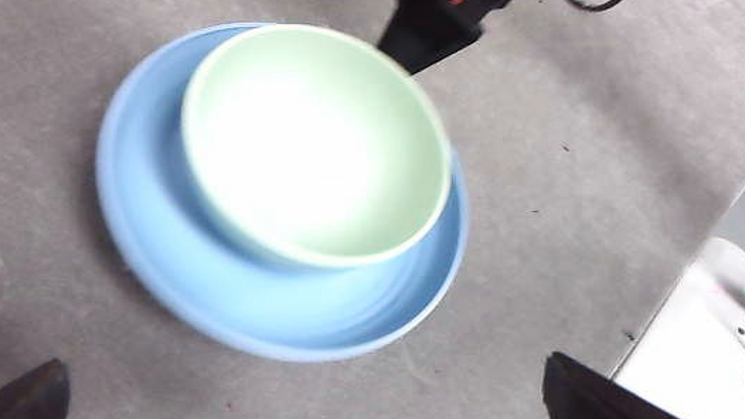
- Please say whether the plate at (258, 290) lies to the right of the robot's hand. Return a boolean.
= False
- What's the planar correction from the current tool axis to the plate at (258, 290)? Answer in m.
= left: 0.027; down: 0.080
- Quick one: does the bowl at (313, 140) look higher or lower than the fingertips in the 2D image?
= Higher
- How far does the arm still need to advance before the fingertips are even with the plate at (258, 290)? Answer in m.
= 0.194
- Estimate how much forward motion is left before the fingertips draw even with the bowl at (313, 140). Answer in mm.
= 263
